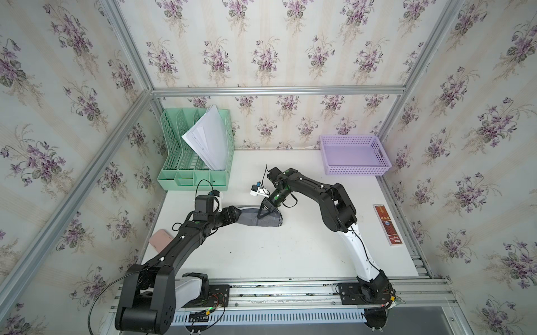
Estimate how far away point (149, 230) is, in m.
0.958
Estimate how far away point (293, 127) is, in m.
1.162
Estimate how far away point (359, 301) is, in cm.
73.5
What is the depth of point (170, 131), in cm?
109.7
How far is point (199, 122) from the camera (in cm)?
94.8
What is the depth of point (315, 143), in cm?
125.1
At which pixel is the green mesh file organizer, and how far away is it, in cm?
(186, 169), 112.6 cm
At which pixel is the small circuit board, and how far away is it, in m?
(201, 316), 0.728 m
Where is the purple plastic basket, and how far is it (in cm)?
(342, 154), 123.5 cm
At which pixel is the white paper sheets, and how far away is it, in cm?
(206, 136), 97.0 cm
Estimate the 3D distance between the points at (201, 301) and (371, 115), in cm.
115.0
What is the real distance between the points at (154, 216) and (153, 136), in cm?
39.5
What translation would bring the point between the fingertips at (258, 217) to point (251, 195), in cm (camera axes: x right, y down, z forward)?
-2.7, -10.0, -0.6
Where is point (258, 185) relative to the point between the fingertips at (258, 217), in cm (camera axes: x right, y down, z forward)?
0.0, -14.4, 0.1
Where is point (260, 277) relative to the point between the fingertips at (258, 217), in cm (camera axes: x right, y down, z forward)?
1.7, 20.9, -11.1
